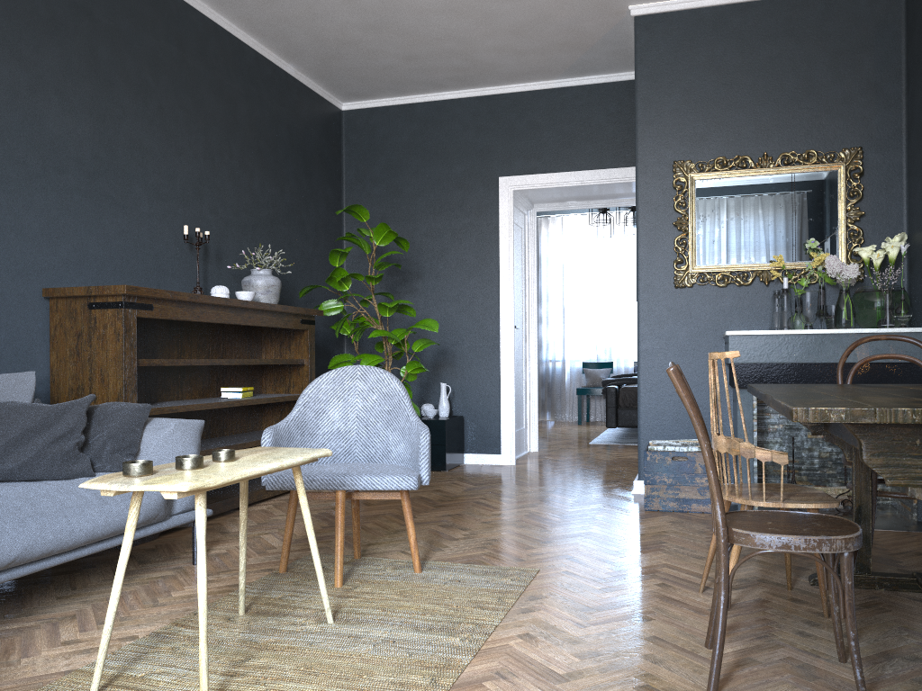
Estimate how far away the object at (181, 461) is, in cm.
212.3
